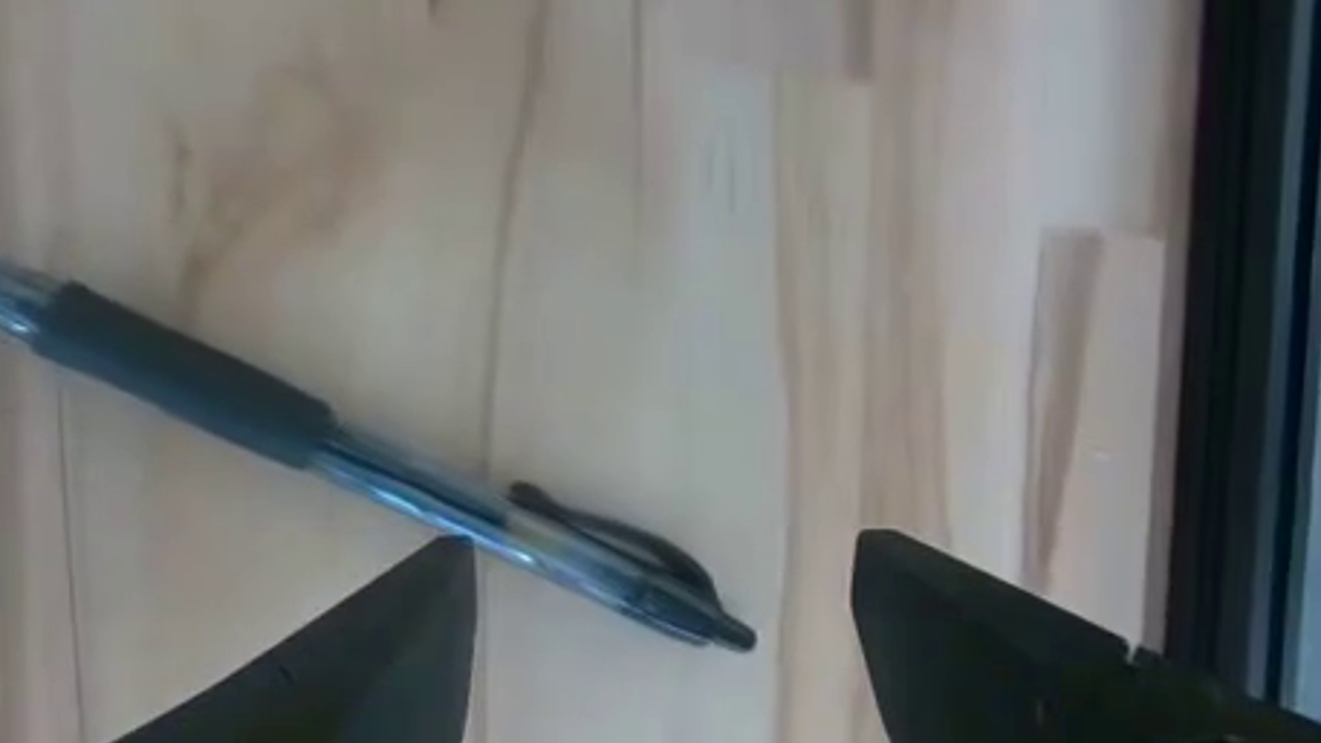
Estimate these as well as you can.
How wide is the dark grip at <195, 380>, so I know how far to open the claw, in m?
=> 0.010
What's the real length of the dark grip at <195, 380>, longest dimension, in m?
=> 0.041
